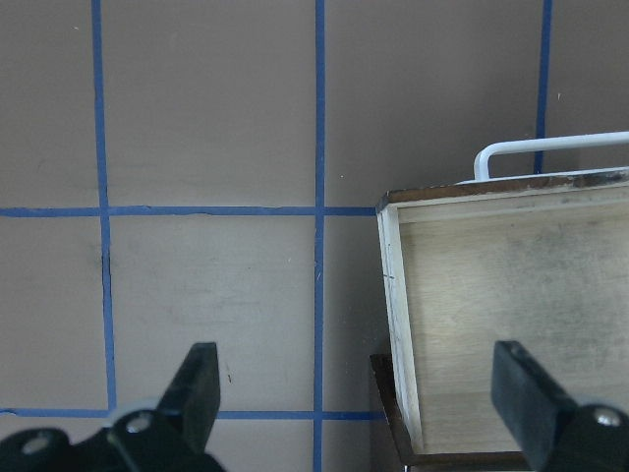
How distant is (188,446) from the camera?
0.271 ft

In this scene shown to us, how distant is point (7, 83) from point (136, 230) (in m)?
0.213

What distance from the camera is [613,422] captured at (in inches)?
3.72

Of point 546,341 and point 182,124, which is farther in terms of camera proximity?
point 182,124

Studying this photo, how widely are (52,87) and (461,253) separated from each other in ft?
1.522

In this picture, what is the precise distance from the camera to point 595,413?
97 mm

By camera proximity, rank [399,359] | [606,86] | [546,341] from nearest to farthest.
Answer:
1. [399,359]
2. [546,341]
3. [606,86]

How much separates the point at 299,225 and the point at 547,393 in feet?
1.352

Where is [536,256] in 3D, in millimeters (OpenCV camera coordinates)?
(193, 16, 401)

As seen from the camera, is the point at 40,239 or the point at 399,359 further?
the point at 40,239

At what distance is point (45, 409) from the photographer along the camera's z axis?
52.7cm

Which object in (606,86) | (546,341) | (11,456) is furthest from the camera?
(606,86)

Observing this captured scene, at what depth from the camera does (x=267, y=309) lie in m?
0.517

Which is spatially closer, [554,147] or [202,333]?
[554,147]

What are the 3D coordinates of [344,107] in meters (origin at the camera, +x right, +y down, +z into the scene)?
(0.030, -0.142, 0.499)

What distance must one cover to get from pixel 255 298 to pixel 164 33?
1.003ft

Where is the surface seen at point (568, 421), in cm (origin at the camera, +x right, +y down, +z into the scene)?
(5.5, 4.0, 9.9)

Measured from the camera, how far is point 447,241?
1.316ft

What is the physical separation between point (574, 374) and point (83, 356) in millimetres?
509

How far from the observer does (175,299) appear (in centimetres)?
51.6

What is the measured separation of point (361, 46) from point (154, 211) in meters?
0.290

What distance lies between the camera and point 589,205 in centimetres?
40.0

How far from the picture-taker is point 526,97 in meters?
0.498
